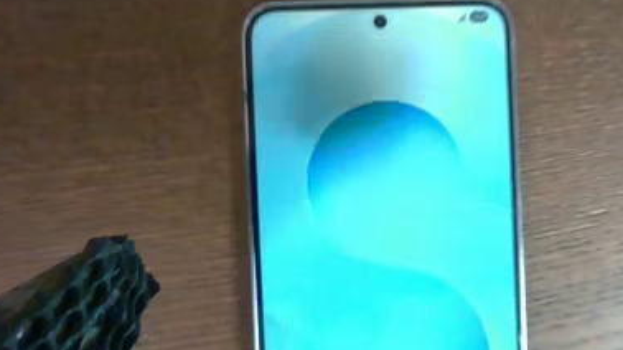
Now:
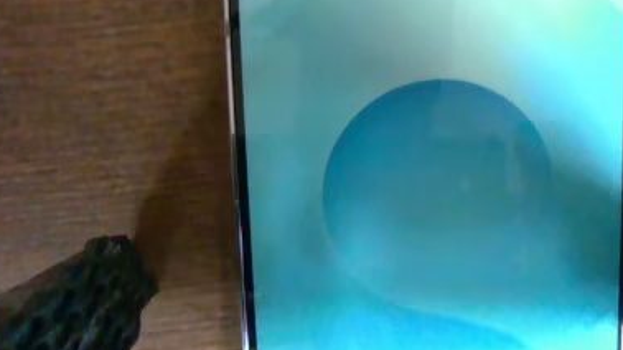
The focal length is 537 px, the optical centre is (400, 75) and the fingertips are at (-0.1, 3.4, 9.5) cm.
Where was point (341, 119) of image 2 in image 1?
[319, 129]
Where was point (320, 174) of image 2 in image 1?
[305, 166]
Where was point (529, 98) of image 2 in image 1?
[445, 113]
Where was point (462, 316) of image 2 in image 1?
[404, 264]
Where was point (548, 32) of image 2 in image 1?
[455, 68]
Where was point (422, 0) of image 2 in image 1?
[372, 50]
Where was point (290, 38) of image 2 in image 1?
[285, 76]
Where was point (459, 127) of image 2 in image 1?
[399, 134]
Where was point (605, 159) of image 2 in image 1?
[498, 156]
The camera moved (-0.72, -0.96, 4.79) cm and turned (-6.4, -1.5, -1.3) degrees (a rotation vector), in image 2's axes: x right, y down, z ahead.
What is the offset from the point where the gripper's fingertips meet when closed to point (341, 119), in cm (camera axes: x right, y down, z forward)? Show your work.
Match in image 1: (319, 129)
Lens distortion: small
Without the rotation = (319, 129) rotated by (6.4, 1.5, 1.3) degrees = (333, 67)
Parallax in y = 67 - 119 = -52 px
Pixels from centre = 67 - 75 = -8 px
Depth = (focal length * move down - pixels from centre * move ahead) / parallax = (537 * (-0.96) - (-8) * 4.79) / (-52) = (-515.52 - (-38.32)) / (-52) = -477.2 / (-52) = 9.2 cm
Right of the camera = (x - centre x) * depth / focal length = (341 - 400) * 9.2 / 537 = -1.0 cm
Down from the camera = (y - centre y) * depth / focal length = (119 - 75) * 9.2 / 537 = 0.8 cm
Offset = (right, down, depth) - fingertips = (-1.0, 0.8, 9.2) - (-0.1, 3.4, 9.5) = (-0.9, -2.6, -0.3) cm
If I closed now, would that point be between the fingertips? no
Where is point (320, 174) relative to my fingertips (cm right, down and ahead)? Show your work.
Match in image 1: (305, 166)
Lens distortion: small
Without the rotation = (305, 166) rotated by (6.4, 1.5, 1.3) degrees = (319, 103)
Parallax in y = 103 - 174 = -71 px
Pixels from centre = 103 - 75 = 28 px
Depth = (focal length * move down - pixels from centre * move ahead) / parallax = (537 * (-0.96) - 28 * 4.79) / (-71) = (-515.52 - 134.12) / (-71) = -649.64 / (-71) = 9.1 cm
Right of the camera = (x - centre x) * depth / focal length = (320 - 400) * 9.1 / 537 = -1.4 cm
Down from the camera = (y - centre y) * depth / focal length = (174 - 75) * 9.1 / 537 = 1.7 cm
Offset = (right, down, depth) - fingertips = (-1.4, 1.7, 9.1) - (-0.1, 3.4, 9.5) = (-1.3, -1.7, -0.4) cm
If I closed now, would that point be between the fingertips? maybe
